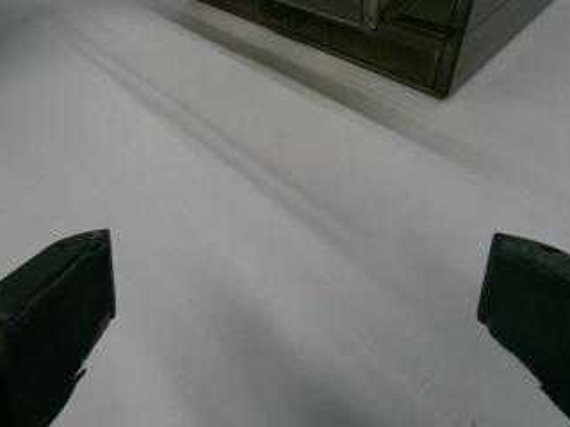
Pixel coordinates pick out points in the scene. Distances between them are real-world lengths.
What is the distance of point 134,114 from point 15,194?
0.085 meters

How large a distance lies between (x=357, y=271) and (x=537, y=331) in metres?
0.089

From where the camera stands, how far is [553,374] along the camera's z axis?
0.072 metres

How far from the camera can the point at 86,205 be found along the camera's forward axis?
0.202 m

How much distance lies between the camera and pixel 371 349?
0.143m

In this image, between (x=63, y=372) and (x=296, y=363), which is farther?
(x=296, y=363)

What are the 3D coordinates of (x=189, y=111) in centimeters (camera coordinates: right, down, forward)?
(-5.9, -6.3, 23.5)

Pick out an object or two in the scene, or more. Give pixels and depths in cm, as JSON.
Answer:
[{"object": "box", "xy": [396, 34], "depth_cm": 20.8}]

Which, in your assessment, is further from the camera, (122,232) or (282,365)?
(122,232)

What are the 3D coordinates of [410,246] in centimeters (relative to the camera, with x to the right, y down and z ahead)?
(5.2, 1.4, 16.5)

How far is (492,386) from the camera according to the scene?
13.2 cm

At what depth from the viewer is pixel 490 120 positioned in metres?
0.201

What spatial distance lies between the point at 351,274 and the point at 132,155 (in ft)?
0.467

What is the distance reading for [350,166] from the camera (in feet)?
0.636

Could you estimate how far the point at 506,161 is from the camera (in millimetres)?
185

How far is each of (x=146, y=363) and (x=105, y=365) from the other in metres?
0.018

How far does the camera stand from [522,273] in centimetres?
7.5

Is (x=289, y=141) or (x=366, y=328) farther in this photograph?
(x=289, y=141)
